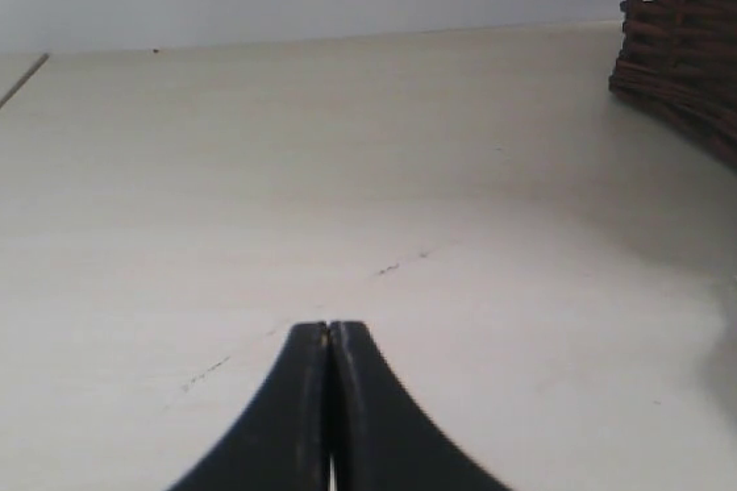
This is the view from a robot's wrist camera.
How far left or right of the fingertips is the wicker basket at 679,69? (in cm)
Right 24.0 centimeters
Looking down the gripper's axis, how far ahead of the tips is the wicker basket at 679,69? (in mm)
344 millimeters
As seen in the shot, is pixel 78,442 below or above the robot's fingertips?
Below
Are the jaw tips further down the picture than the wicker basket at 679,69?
Yes
